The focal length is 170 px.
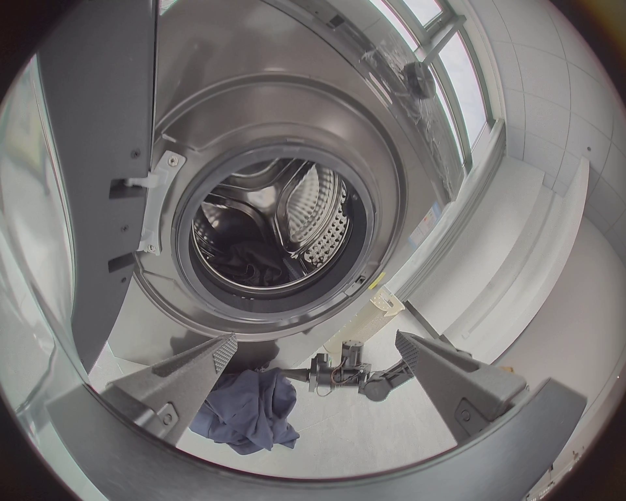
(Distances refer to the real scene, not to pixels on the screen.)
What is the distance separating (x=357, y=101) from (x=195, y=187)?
0.680 feet

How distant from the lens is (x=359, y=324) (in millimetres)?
614

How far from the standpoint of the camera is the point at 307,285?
15.51 inches

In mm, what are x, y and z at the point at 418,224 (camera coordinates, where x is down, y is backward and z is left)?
(-55, -327, -228)

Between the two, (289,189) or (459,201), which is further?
(459,201)

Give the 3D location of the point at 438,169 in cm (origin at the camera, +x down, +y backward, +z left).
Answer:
(-15.0, -25.2, -23.4)

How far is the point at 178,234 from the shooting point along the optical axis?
169mm

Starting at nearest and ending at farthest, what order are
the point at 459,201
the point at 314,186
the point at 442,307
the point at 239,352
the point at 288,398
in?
the point at 288,398 → the point at 239,352 → the point at 314,186 → the point at 459,201 → the point at 442,307

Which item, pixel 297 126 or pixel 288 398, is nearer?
pixel 297 126

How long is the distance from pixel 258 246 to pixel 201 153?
325 mm

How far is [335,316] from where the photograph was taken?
1.376 feet

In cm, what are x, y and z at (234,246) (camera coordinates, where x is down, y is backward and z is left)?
(-0.8, -43.3, 20.9)

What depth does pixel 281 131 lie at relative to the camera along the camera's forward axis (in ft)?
0.517

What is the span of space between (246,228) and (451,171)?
54.1 centimetres

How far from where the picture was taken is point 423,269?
180.4 centimetres

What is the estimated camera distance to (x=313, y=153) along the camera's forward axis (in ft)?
0.591

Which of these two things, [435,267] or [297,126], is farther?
[435,267]

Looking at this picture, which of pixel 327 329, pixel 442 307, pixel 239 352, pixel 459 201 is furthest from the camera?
pixel 442 307

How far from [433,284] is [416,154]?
234.1 cm

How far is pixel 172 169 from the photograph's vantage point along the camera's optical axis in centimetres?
13.3

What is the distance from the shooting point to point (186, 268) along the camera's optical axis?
0.639 feet

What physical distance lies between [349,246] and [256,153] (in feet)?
0.815

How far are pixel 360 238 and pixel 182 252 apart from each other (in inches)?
11.15
